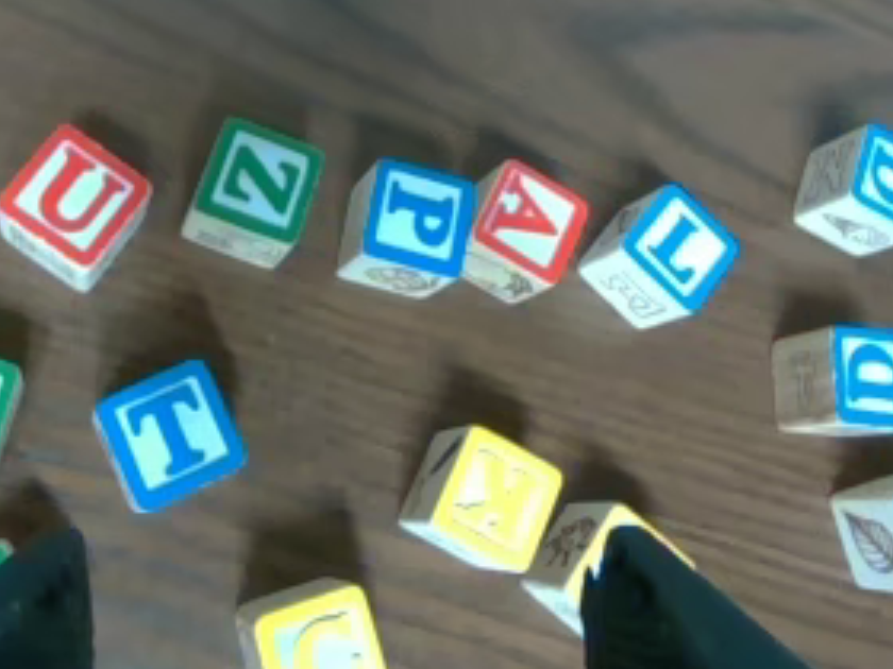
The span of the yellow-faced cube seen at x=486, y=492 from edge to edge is 0.037 m.
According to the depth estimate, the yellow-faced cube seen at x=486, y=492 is 0.278 m from the camera.
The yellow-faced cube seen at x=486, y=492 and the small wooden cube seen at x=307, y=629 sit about 0.059 m from each other.
